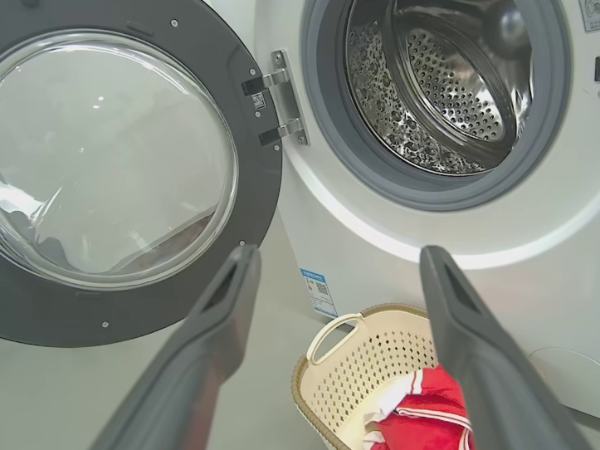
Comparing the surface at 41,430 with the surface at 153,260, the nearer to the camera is the surface at 153,260.
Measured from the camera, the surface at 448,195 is 500 mm away.
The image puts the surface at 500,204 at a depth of 462 mm.
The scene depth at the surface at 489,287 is 499 mm.
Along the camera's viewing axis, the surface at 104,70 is 447 mm out.
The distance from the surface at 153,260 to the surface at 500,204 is 424 mm.
